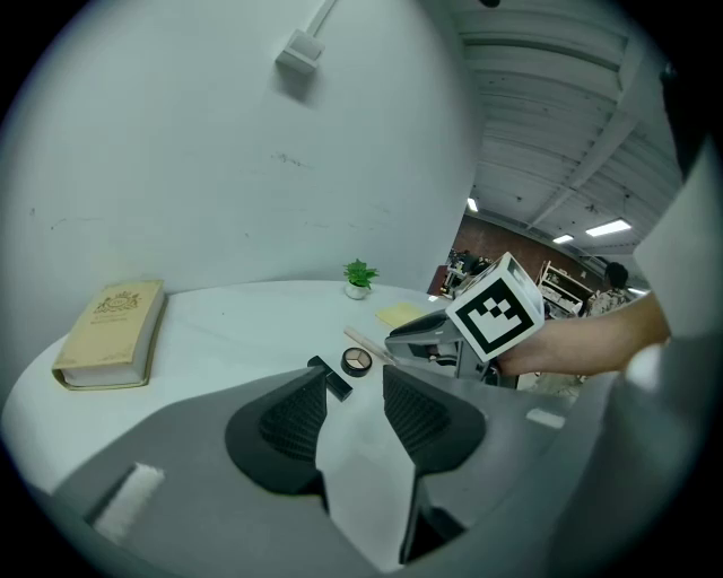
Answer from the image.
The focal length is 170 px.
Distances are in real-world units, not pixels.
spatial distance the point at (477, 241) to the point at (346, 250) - 6029mm
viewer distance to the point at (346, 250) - 614mm
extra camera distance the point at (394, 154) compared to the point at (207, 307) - 282mm
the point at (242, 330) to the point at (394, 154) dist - 751mm
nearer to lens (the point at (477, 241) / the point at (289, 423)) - The point at (289, 423)
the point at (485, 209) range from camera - 4545mm
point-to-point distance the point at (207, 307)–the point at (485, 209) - 6714mm
